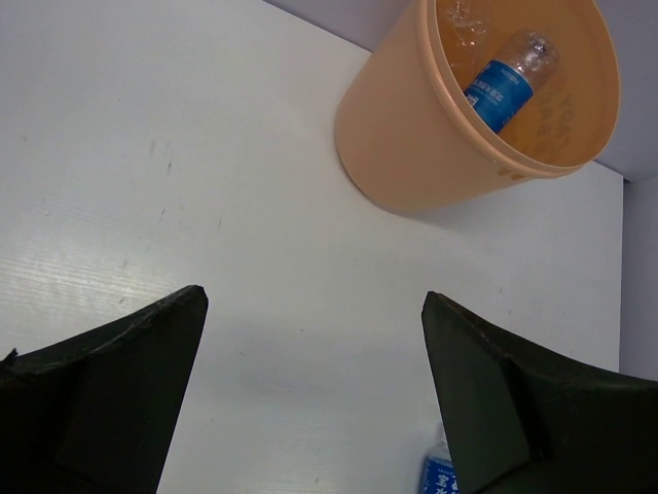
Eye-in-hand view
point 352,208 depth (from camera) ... 54.4 cm
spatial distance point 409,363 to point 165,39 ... 51.2 cm
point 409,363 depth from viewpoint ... 54.7 cm
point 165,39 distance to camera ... 47.8 cm
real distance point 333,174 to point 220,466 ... 37.5 cm
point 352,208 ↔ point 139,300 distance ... 28.2 cm
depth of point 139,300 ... 43.2 cm
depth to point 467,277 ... 60.3 cm
